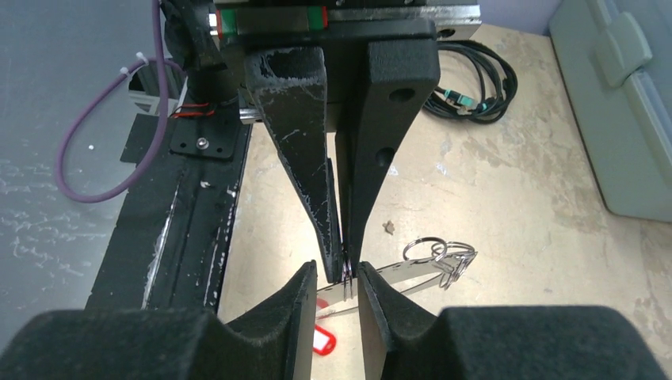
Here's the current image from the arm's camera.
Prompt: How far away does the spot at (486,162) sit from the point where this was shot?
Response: 0.472 m

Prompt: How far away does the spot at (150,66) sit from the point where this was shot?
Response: 0.428 m

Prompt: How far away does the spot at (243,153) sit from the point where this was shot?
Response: 0.407 m

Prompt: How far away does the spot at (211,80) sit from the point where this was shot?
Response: 0.378 m

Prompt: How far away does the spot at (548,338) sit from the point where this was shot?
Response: 0.032 m

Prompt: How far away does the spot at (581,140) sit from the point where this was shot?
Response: 0.526 m

